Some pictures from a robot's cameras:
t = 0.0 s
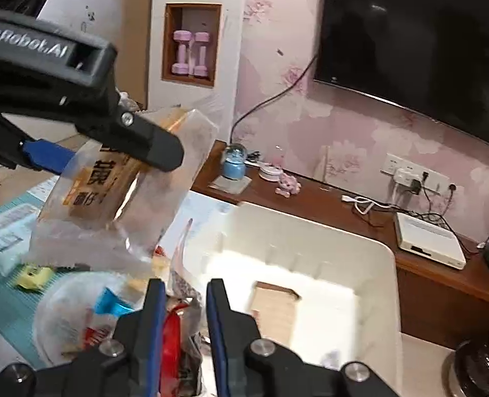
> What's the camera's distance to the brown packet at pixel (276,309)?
From the viewpoint of this photo, the brown packet at pixel (276,309) is 14.0 inches away.
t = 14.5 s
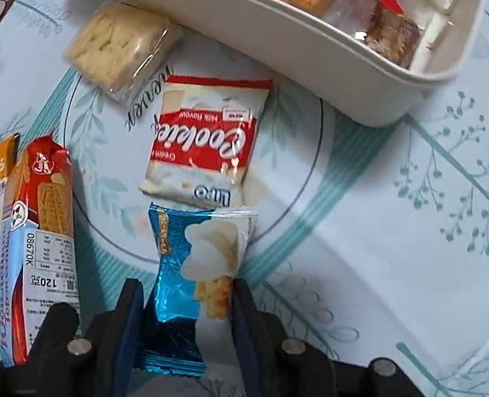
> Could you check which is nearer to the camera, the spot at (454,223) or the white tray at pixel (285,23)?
In the depth comparison of the spot at (454,223) and the white tray at pixel (285,23), the closer one is the white tray at pixel (285,23).
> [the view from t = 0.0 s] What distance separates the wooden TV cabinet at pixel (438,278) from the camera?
Along the camera's viewing axis, the wooden TV cabinet at pixel (438,278) is 38.9 inches out.
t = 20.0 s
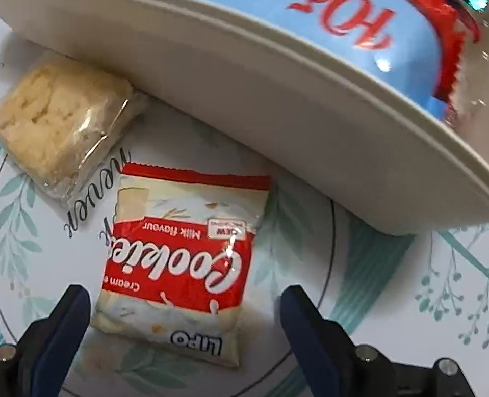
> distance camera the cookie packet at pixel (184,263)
Seen from the camera, the cookie packet at pixel (184,263) lies at a depth of 4.7 inches.
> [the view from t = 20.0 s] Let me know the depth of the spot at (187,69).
Looking through the camera, the spot at (187,69) is about 3.7 inches away.
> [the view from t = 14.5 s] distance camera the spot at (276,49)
The range from the camera to the spot at (276,49) is 5.1 inches.
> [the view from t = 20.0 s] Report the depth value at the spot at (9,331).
The distance from the camera to the spot at (9,331) is 4.3 inches.
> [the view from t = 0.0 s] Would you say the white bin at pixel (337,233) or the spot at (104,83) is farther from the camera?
Of the white bin at pixel (337,233) and the spot at (104,83), the one with the larger depth is the white bin at pixel (337,233).
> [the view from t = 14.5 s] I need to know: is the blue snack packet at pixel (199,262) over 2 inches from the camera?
yes
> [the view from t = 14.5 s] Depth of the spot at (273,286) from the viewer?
The spot at (273,286) is at a depth of 6.3 inches.
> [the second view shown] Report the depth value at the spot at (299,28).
The camera is separated from the spot at (299,28) by 3.8 inches.
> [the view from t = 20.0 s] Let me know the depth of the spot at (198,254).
Looking through the camera, the spot at (198,254) is about 4.7 inches away.
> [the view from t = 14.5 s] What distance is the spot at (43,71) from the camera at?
The distance between the lens and the spot at (43,71) is 8.3 inches.
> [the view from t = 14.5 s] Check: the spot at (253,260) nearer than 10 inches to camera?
yes
